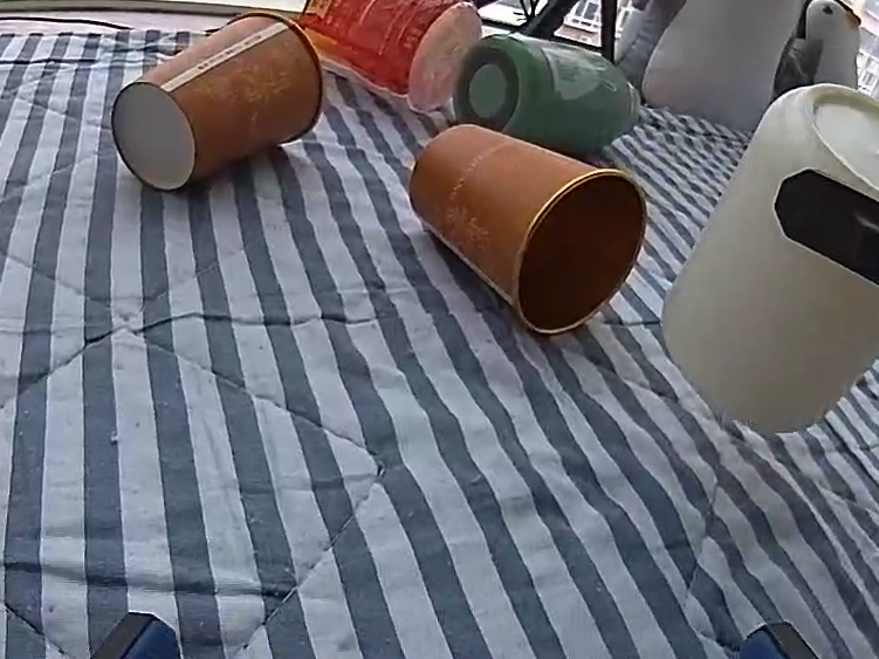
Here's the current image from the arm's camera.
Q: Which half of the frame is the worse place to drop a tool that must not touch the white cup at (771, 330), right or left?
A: Right
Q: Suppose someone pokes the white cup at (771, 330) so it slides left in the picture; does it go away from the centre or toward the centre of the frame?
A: Toward the centre
